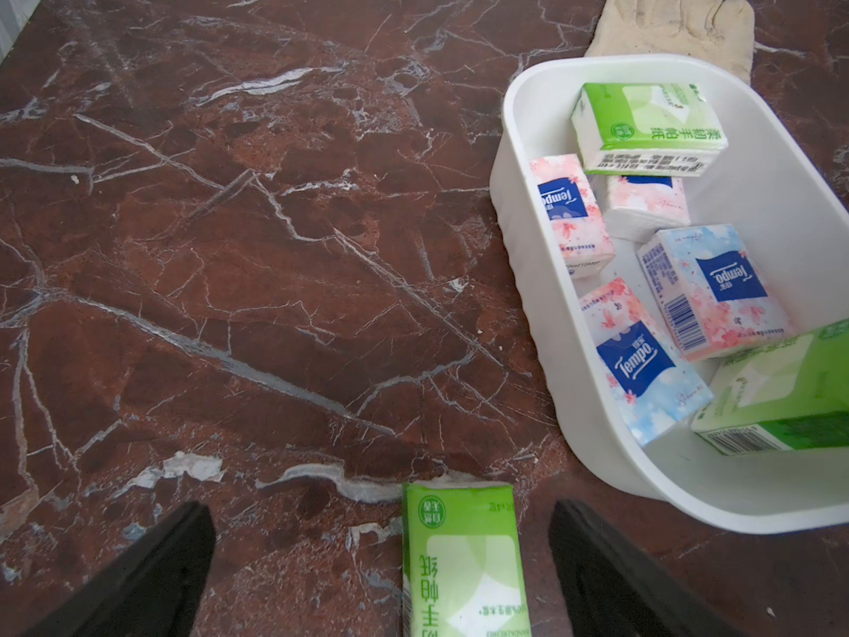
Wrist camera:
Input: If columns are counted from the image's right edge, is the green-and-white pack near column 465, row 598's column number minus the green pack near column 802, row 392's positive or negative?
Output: positive
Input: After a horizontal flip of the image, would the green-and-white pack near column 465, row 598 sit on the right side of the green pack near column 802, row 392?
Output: yes
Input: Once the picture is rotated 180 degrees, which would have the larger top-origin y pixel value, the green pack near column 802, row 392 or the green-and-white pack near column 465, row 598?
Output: the green pack
